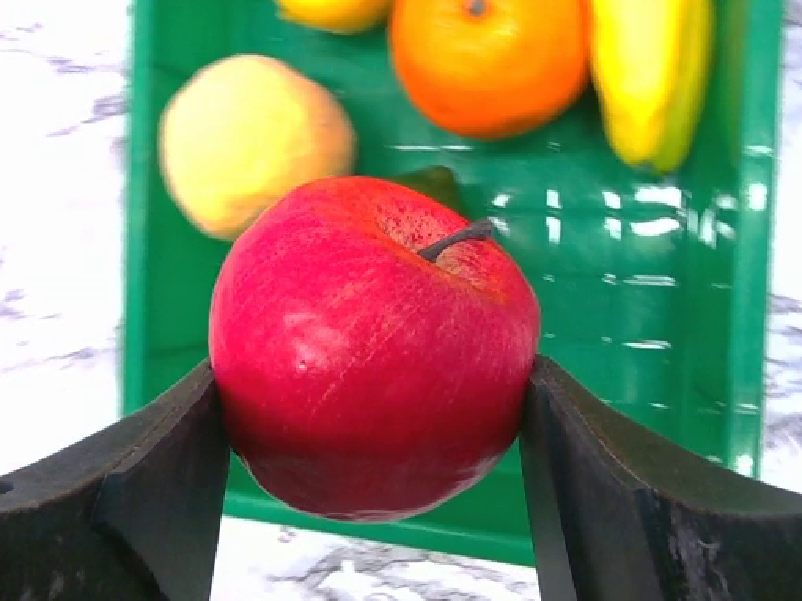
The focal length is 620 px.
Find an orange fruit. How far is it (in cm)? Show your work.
Location: (488, 27)
Opposite edges: (389, 33), (587, 33)
Size in pixels = 587 − 389 = 198 px
Real size ≈ 7.2 cm
Distance = focal length × real size / size in pixels = 620 × 7.2 / 198 = 22.5 cm
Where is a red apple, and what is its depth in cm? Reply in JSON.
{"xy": [371, 364], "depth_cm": 10.6}
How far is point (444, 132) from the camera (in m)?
0.281
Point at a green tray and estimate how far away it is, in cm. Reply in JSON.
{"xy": [648, 269], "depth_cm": 26.0}
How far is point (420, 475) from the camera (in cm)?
11.7
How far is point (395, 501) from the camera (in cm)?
12.0
